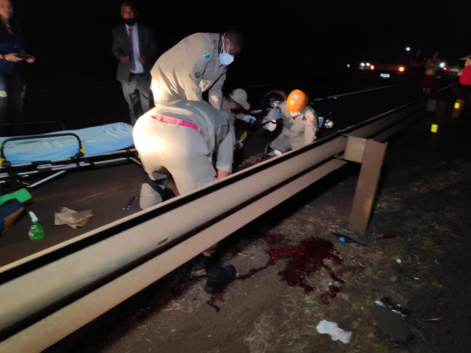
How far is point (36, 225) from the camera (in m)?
3.193
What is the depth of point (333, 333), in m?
2.338
